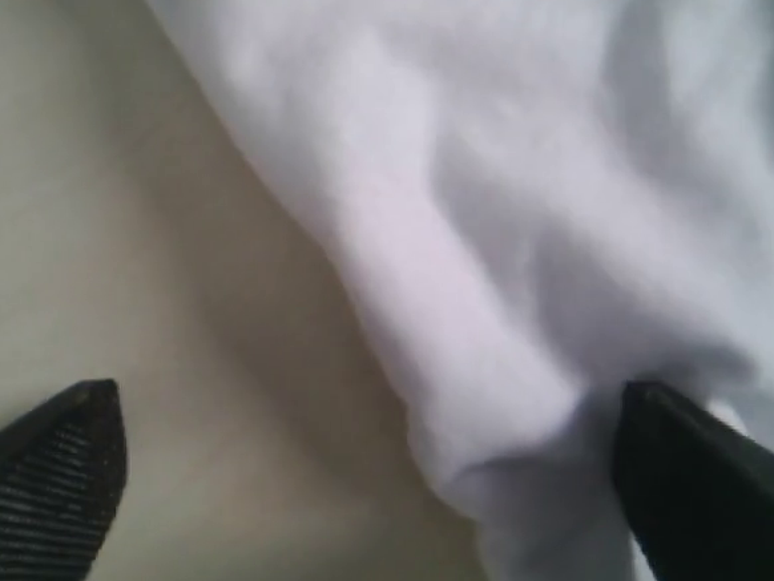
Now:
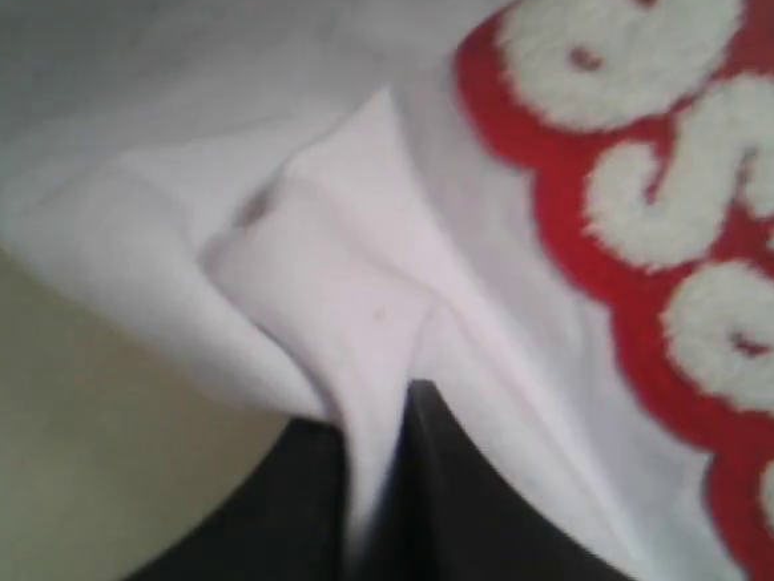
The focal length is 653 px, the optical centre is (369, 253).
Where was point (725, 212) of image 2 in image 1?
out of view
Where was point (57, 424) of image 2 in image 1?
out of view
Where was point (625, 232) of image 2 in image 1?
out of view
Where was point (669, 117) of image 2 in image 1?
out of view
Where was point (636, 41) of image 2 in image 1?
out of view
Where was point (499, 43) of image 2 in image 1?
out of view
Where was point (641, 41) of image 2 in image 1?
out of view
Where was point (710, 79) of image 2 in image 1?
out of view
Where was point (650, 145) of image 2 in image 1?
out of view
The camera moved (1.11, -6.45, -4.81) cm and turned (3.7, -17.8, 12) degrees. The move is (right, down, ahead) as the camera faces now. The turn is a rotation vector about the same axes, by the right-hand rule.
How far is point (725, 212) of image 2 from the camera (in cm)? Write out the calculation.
Same point in image 1: out of view, so can't triangulate
Estimated depth ≈ 13.2 cm
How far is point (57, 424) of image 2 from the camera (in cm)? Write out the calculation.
Same point in image 1: out of view, so can't triangulate
Estimated depth ≈ 21.1 cm
